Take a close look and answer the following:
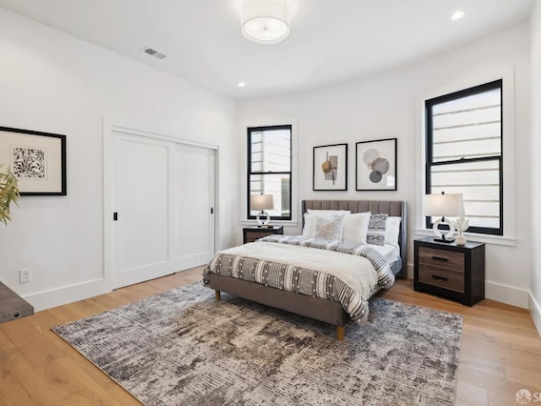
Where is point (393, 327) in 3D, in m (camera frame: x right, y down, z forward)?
(1.11, 1.11, 2.61)

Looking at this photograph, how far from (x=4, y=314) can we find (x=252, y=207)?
3732 mm

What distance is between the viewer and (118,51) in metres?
3.69

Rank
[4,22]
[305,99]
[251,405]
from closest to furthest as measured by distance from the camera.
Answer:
[251,405], [4,22], [305,99]

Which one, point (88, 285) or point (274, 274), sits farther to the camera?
point (88, 285)

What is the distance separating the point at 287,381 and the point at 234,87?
14.2ft

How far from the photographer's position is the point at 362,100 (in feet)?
14.7

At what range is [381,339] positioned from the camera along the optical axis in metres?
2.39

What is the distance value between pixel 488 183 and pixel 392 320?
2.03m

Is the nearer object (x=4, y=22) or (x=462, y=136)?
(x=4, y=22)

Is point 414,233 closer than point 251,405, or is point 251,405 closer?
point 251,405

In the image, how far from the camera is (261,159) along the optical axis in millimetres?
5417

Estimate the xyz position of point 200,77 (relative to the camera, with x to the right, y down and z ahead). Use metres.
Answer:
(-1.06, -1.90, 4.46)

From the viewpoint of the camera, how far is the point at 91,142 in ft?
11.5

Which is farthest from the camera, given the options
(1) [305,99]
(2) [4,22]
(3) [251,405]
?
(1) [305,99]

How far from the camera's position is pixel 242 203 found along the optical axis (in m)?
5.47

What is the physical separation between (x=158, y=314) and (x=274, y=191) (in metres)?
2.98

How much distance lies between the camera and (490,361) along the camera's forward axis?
2071 mm

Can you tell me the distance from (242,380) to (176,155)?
352cm

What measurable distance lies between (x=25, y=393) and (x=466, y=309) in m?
3.73

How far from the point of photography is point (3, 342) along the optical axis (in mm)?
2405

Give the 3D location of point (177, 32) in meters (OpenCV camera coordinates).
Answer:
(-1.02, -1.87, 3.24)

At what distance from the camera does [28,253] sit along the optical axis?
9.95 ft
